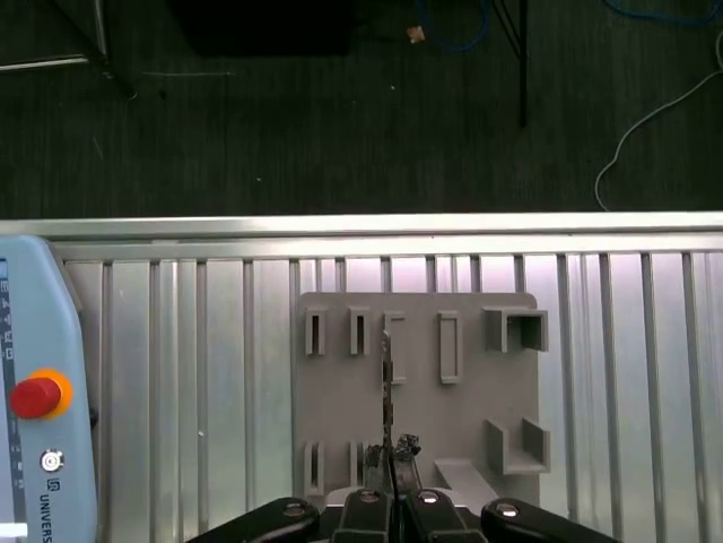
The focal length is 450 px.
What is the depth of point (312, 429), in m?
0.37
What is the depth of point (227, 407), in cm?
37.5
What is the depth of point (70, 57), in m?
1.02
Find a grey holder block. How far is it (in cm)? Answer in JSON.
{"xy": [525, 458], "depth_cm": 35.8}
